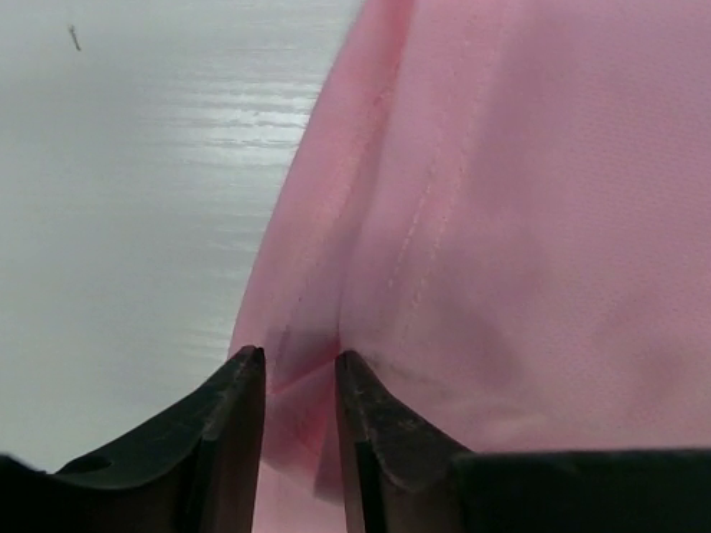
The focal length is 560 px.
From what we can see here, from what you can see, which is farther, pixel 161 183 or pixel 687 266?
pixel 161 183

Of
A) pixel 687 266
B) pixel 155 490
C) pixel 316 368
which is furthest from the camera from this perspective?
pixel 316 368

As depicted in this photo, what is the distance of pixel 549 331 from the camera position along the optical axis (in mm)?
131

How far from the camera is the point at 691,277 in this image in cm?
12.6

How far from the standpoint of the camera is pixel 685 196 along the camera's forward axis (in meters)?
0.124

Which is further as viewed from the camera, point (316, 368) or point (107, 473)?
point (316, 368)

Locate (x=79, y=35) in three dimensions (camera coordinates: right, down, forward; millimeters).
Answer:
(-73, -61, 147)

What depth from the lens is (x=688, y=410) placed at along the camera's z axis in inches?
5.05

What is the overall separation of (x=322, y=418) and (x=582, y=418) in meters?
0.065

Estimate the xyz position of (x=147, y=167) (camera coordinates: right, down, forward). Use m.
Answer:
(-0.057, -0.027, 0.152)

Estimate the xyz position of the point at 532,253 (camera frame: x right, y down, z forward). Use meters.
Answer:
(0.039, -0.003, 0.129)

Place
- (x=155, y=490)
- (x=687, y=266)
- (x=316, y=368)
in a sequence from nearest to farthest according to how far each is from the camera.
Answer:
(x=155, y=490)
(x=687, y=266)
(x=316, y=368)

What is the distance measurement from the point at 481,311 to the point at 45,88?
0.130 m

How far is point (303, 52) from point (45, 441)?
0.148 meters

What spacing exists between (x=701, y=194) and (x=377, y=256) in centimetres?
7.0

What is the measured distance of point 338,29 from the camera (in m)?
0.138

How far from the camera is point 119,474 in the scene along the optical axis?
0.066 meters

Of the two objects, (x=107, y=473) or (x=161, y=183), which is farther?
(x=161, y=183)

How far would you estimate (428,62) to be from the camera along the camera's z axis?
12.9 cm

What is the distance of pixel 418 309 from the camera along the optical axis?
0.136 m

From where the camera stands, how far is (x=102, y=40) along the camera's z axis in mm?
146

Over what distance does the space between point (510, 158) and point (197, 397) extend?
8.4cm
